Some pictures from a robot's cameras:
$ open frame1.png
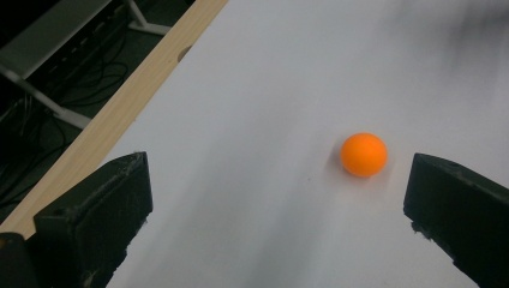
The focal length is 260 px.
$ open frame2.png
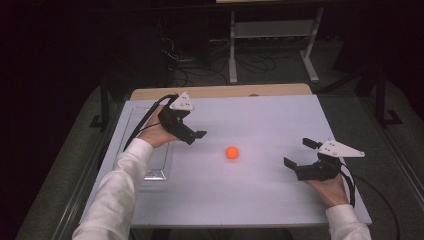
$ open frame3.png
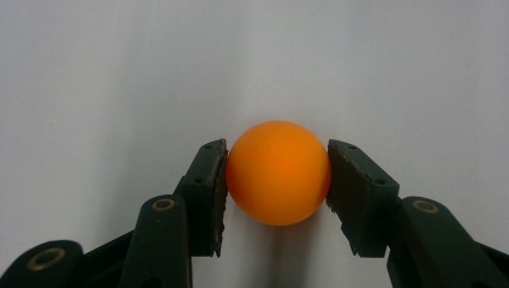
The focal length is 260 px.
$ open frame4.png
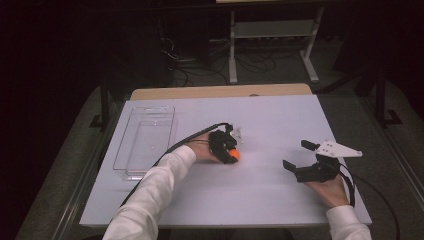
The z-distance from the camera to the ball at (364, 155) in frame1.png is 22.5 centimeters.
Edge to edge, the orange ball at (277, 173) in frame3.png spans 3.4 centimeters.
